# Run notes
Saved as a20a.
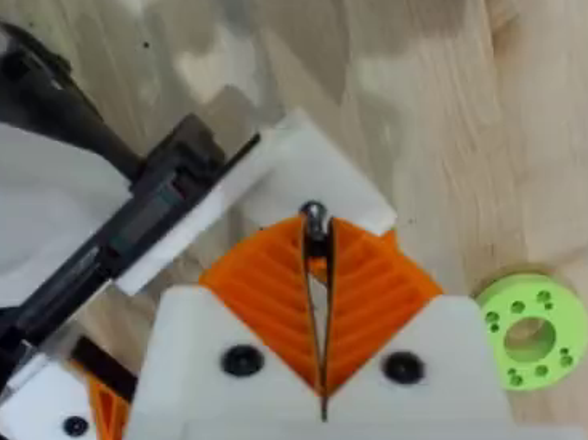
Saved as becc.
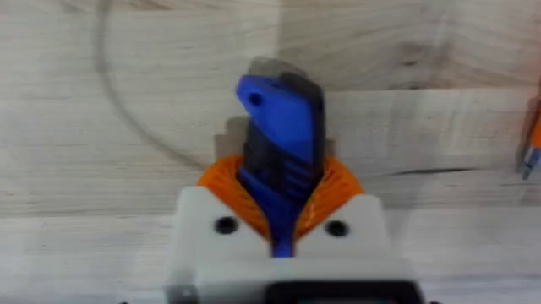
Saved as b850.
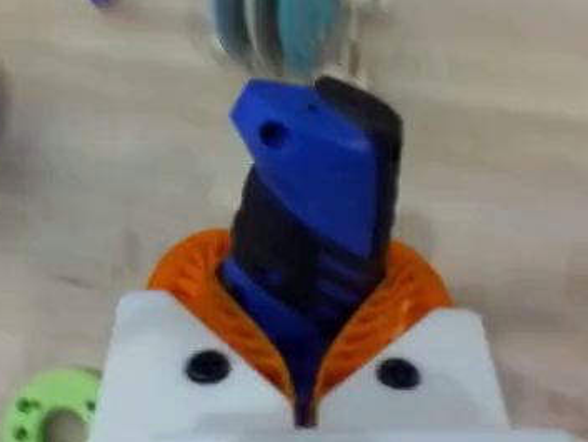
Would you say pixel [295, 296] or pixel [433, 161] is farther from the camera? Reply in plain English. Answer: I'd go with pixel [433, 161].
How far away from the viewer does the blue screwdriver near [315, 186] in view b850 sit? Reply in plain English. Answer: 16.2 centimeters from the camera.
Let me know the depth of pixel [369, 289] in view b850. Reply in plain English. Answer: Roughly 16.8 centimeters from the viewpoint.
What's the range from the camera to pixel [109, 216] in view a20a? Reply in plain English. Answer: 19.4 centimeters.
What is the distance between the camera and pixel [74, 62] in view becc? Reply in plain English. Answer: Depth: 17.4 centimeters.
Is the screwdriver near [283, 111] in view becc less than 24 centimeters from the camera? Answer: Yes
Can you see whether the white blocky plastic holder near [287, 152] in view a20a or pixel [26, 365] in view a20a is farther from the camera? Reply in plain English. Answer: Pixel [26, 365] in view a20a.
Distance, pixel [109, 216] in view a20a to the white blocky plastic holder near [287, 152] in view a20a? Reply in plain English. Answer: roughly 6.3 centimeters
